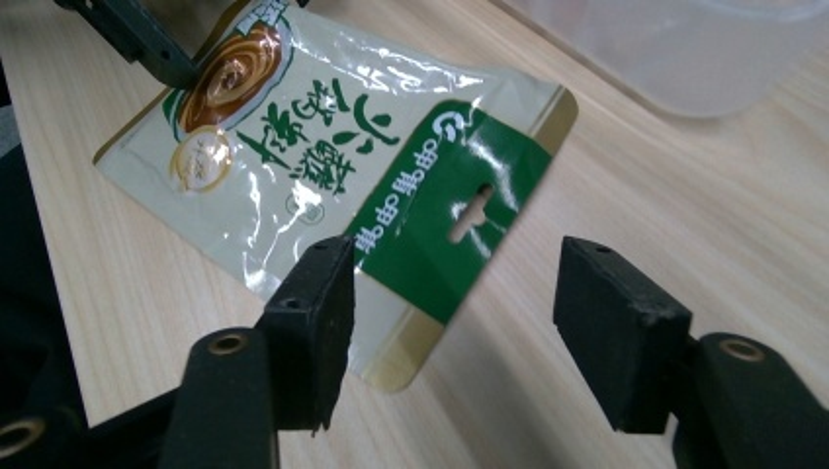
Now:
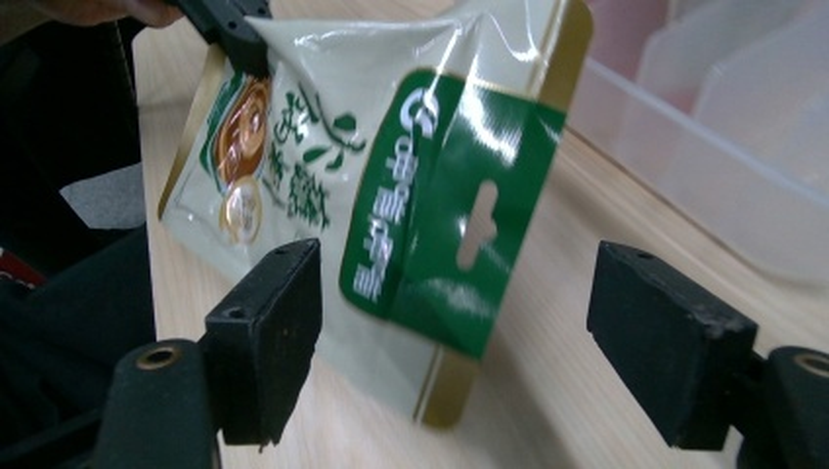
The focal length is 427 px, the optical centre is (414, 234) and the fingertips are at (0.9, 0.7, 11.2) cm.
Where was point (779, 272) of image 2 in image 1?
[682, 113]
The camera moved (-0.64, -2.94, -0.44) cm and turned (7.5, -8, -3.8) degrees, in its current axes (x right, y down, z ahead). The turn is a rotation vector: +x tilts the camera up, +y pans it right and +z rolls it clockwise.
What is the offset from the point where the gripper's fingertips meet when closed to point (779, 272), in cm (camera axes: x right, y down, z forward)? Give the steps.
Same point in image 1: (682, 113)
Lens distortion: small
With the camera's turn undone = (682, 113) rotated by (-7.5, 8, 3.8) degrees = (771, 183)
Parallax in y = 183 - 272 = -89 px
Pixels from centre = 183 - 234 = -51 px
Depth = (focal length * move down - pixels from centre * move ahead) / parallax = (427 * (-2.94) - (-51) * (-0.44)) / (-89) = (-1255.38 - 22.44) / (-89) = -1277.82 / (-89) = 14.4 cm
Right of the camera ~ 12.5 cm
Down from the camera ~ 1.3 cm
From the fingertips = (right, down, depth) - fingertips = (12.5, 1.3, 14.4) - (0.9, 0.7, 11.2) = (11.6, 0.6, 3.2) cm
Would closing now pinch that exact spot? no
